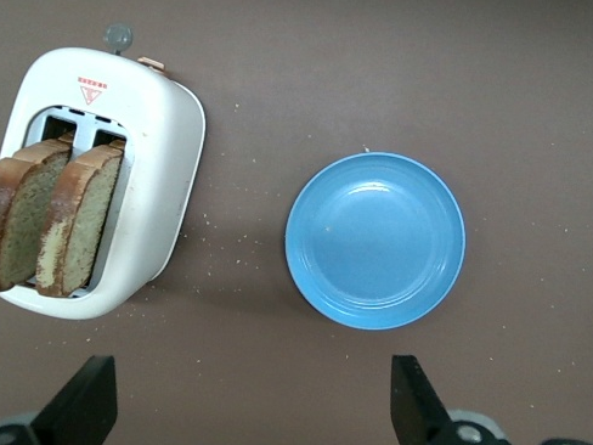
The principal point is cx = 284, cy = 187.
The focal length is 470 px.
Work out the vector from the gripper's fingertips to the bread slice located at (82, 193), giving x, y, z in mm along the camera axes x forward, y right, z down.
(142, -122, -58)

